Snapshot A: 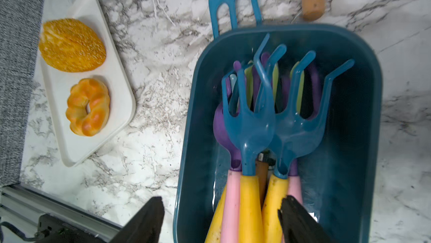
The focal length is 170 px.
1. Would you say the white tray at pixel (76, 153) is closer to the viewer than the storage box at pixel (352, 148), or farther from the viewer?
farther
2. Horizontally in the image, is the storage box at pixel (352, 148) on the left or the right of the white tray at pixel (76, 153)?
right
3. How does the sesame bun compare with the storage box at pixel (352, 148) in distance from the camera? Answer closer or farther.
farther
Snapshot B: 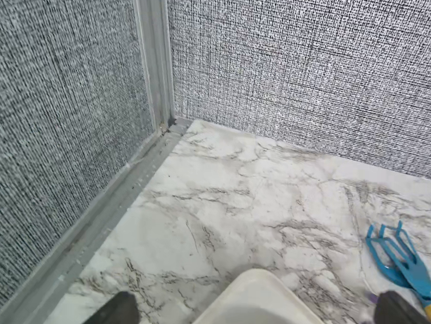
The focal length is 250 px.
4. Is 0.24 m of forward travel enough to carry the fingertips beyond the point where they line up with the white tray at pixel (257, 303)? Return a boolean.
true
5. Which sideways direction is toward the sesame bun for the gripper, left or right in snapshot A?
left
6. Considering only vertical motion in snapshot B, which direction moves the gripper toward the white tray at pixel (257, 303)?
down
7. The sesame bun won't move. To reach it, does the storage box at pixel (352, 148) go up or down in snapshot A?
up
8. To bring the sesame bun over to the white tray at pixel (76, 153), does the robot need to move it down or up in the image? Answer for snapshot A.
down
